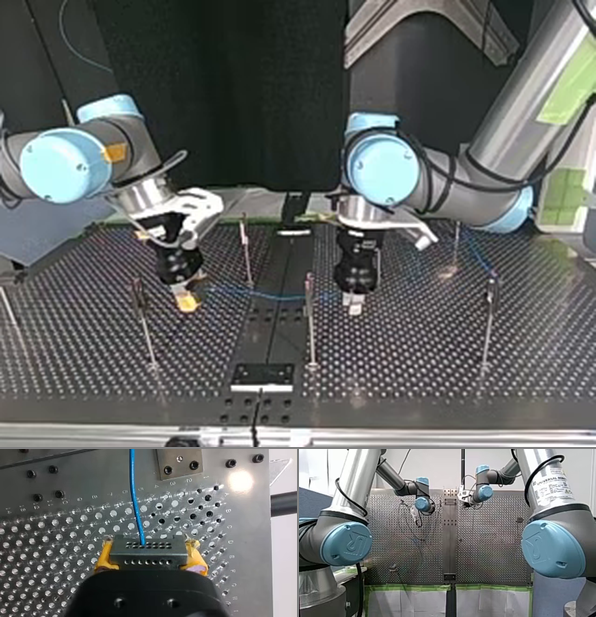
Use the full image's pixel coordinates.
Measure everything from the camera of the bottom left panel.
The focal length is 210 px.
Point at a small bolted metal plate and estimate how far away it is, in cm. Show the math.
Pixel: (180, 463)
Endpoints: (158, 464), (202, 460)
Size in the image = sqrt((202 - 158)**2 + (464 - 460)**2) = 44 px
True size ~ 5.2 cm
Distance from the camera = focal length * true size / size in the image = 210 * 5.2 / 44 = 24.8 cm
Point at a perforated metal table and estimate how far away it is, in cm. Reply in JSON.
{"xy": [52, 554], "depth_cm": 29.5}
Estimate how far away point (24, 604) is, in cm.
31.7
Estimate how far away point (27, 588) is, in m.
0.31
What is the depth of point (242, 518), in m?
0.28
